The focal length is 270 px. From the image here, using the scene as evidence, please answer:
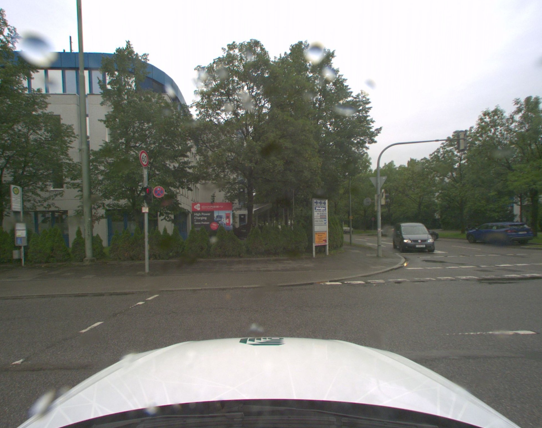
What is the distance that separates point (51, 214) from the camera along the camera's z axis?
79.2ft

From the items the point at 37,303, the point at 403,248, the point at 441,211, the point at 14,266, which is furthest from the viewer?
the point at 441,211

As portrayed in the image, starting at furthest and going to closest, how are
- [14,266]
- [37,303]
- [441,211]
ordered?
1. [441,211]
2. [14,266]
3. [37,303]

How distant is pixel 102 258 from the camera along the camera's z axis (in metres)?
12.2

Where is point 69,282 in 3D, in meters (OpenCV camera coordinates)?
(-6.50, 2.19, 8.22)

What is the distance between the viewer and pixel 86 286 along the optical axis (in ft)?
25.3

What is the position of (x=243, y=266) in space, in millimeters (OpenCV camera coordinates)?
(-1146, 2090, 10764)

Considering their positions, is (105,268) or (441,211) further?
(441,211)

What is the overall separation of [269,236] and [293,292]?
20.7 ft

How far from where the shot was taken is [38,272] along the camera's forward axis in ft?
32.7

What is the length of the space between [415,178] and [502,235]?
58.9ft

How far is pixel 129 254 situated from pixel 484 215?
1788 inches

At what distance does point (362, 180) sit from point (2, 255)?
86.4 ft

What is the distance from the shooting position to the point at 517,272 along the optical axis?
29.3 feet

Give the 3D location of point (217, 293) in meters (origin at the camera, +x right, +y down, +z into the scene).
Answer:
(-1.41, 2.05, 6.86)

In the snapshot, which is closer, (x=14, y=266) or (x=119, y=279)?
(x=119, y=279)

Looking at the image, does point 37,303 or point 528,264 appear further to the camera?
point 528,264

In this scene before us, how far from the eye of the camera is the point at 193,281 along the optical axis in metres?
8.25

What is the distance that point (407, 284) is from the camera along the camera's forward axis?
7.47m

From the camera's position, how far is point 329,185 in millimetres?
20451

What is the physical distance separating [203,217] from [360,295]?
30.2 feet

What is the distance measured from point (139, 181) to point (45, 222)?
18.8 metres

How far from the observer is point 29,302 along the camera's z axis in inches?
242
